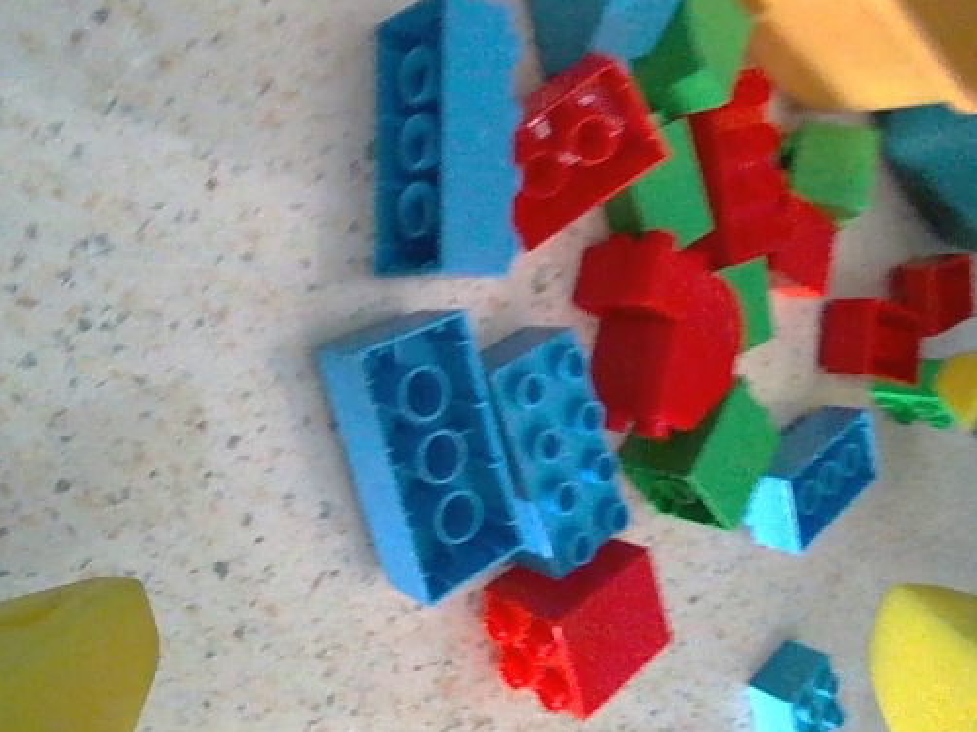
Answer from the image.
(1) With the green lego located at (697, 474) as the goal, is the required motion of the blue lego located at (449, 112) to the left or to the right in the image?
a) right b) left
Solution: a
(2) To put the blue lego located at (449, 112) at the green lego located at (697, 474), which way in the frame must it move? Pick up or down.
a) down b) up
Solution: a
(3) Horizontally, relative to the blue brick located at (406, 382), is the green lego located at (697, 474) left or right in the picture?
a) left b) right
Solution: b
(4) For moving the blue lego located at (449, 112) to the blue brick located at (406, 382), state the direction in the image: up or down.
a) down b) up
Solution: a
